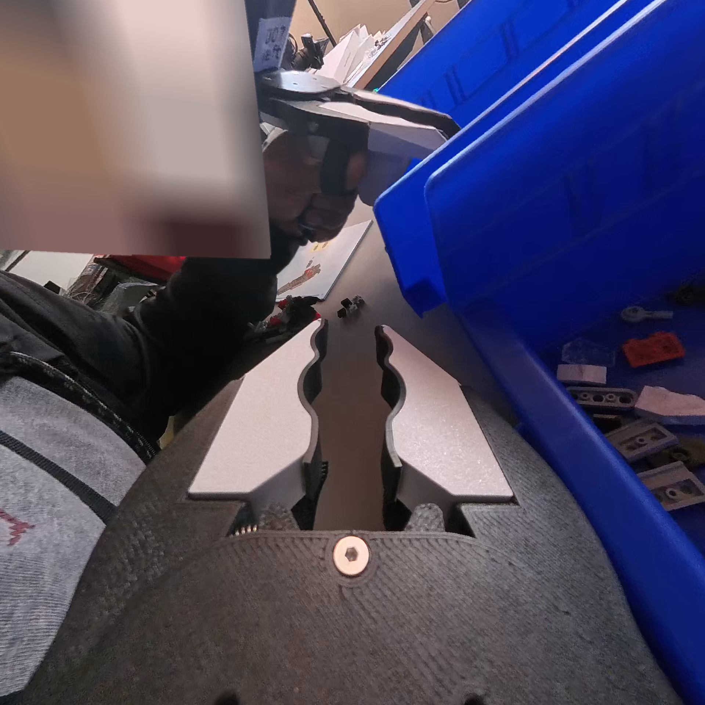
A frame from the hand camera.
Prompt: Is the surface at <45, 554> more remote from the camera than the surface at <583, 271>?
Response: Yes.

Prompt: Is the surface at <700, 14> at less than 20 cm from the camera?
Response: Yes.

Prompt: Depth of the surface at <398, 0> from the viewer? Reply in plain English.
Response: Roughly 303.0 cm.

